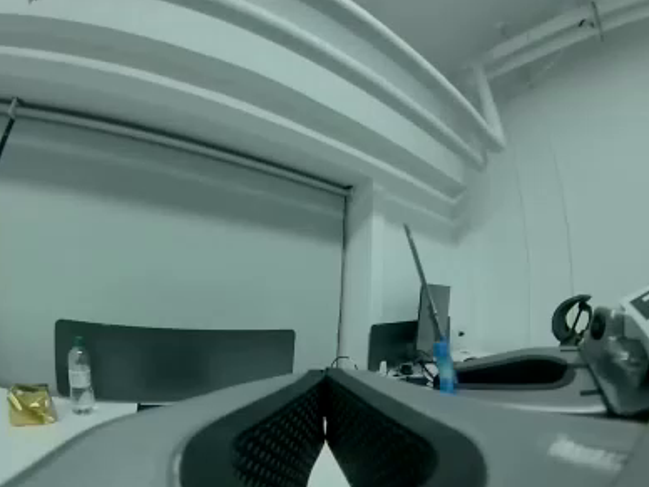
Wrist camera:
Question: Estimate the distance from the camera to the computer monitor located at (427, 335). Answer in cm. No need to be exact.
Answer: around 115 cm

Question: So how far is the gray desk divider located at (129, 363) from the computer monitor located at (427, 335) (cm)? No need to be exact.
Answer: around 122 cm

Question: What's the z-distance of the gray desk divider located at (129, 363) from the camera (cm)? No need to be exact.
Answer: around 62 cm

